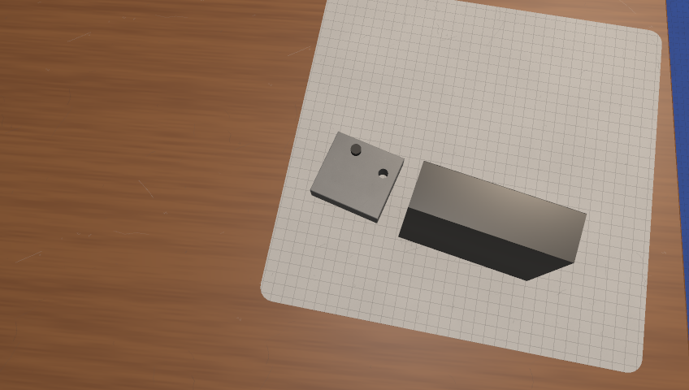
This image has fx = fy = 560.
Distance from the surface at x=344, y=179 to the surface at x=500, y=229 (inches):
6.4
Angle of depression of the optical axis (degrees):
75
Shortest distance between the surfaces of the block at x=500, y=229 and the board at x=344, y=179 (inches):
0.8
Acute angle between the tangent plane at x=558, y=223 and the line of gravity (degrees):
90
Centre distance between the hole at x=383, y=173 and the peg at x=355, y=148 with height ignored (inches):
1.3
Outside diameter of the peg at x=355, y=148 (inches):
0.4
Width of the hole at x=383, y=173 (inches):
0.4
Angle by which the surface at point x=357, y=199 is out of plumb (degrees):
90
